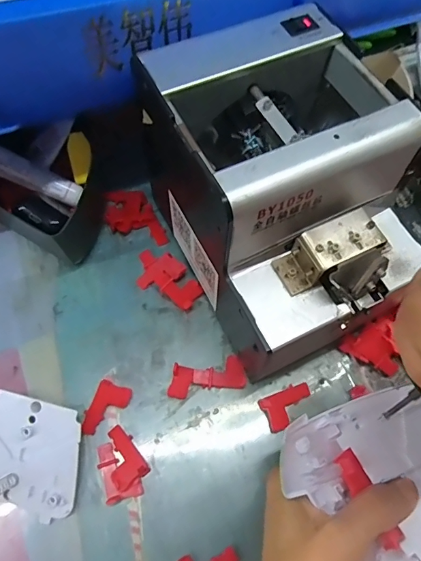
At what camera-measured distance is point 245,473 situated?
0.275 metres

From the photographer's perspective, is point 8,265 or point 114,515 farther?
point 8,265

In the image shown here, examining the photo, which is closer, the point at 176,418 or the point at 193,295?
the point at 176,418

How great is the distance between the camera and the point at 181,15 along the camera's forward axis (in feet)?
0.816

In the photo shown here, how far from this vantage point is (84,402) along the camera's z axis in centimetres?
29.1

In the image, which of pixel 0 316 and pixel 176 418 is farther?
pixel 0 316

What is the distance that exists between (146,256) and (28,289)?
9.7cm

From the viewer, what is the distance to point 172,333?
315 mm

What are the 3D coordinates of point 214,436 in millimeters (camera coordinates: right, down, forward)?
(3, 108, 285)

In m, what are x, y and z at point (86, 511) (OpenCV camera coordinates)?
(-0.079, 0.147, 0.262)

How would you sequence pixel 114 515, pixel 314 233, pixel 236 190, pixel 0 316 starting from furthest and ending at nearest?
pixel 0 316
pixel 114 515
pixel 314 233
pixel 236 190

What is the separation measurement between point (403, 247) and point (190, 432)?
0.187 metres

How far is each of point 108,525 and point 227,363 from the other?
128mm

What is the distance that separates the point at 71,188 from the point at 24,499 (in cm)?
22.4

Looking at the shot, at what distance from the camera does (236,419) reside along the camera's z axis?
291mm

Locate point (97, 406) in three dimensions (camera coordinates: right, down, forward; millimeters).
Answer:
(-78, 87, 285)

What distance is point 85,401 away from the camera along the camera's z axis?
292 mm

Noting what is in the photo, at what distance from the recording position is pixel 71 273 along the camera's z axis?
13.24 inches

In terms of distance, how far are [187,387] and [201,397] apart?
12mm

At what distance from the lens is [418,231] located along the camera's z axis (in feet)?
1.184

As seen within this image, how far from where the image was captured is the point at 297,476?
0.708 feet

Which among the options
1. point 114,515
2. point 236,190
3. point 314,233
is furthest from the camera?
point 114,515

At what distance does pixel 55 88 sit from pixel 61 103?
1.2cm
